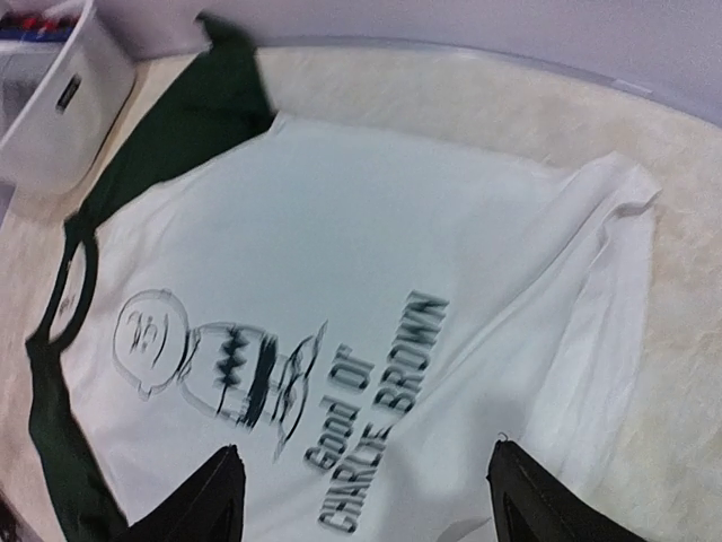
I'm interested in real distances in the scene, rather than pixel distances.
### distance point (366, 478) and point (273, 474)
7.6 centimetres.

### which one is more distant point (273, 474) or point (163, 172)
Point (163, 172).

### How far is point (615, 108) away from point (163, 172)?
47.7 centimetres.

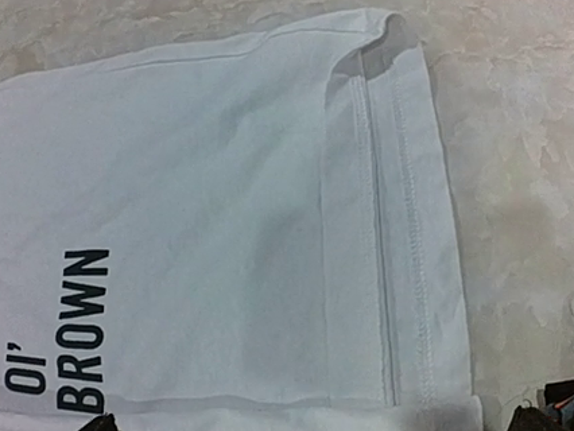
### distance point (232, 303) and point (14, 229)
15.0 centimetres.

### which one is more distant point (174, 90) or point (232, 303)
Point (174, 90).

### How far is point (45, 306) away from point (295, 139)?
17.0 centimetres.

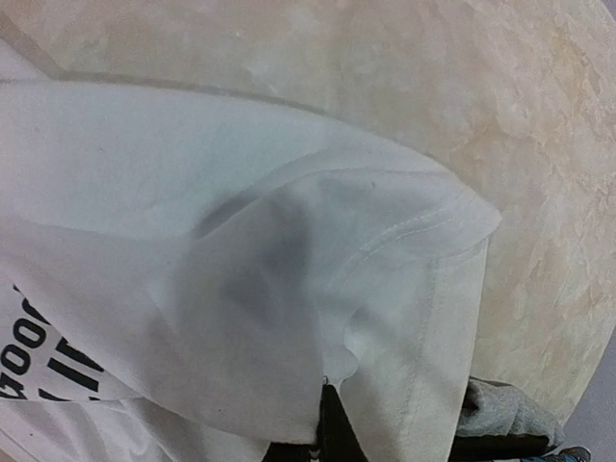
### distance point (428, 50) and point (483, 51)
4.3 centimetres.

### How far is point (239, 188) away from point (100, 301)?
7.4 centimetres.

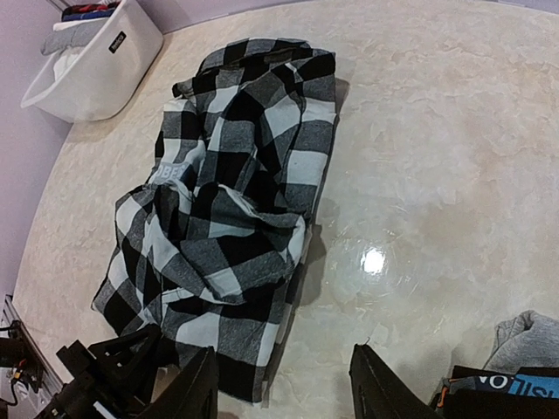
### distance point (78, 16) and point (40, 175)
38.9 centimetres.

### How far is point (371, 52) away from point (512, 324)?
31.6 centimetres.

